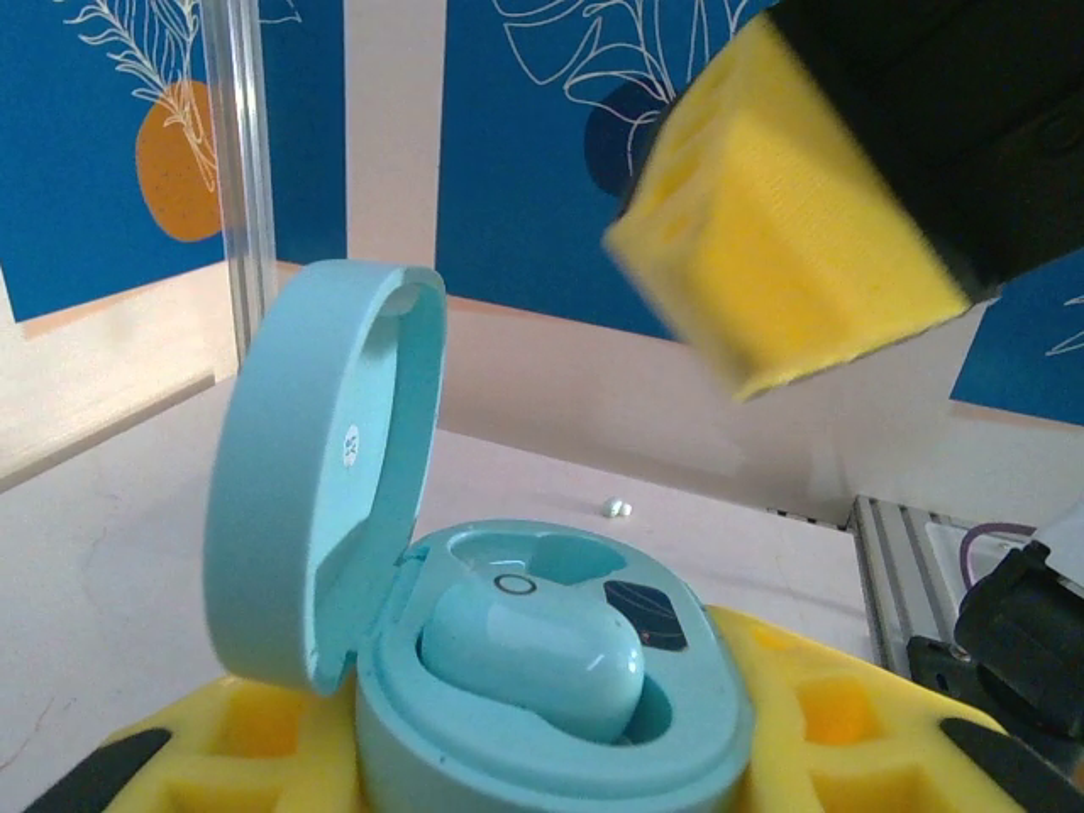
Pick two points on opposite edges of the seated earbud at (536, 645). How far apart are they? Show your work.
Real span ≈ 2.5 cm
Endpoints: (435, 604), (640, 689)
Span in pixels = √((640 - 435)² + (689 - 604)²) = 222 px
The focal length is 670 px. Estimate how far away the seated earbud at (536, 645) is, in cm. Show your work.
Distance = focal length × real span / span in pixels = 670 × 2.5 / 222 = 7.5 cm
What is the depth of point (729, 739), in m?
0.065
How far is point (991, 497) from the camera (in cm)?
66.0
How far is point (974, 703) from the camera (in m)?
0.414
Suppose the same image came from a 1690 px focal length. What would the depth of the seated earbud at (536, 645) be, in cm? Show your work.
Distance = focal length × real span / span in pixels = 1690 × 2.5 / 222 = 19.0 cm
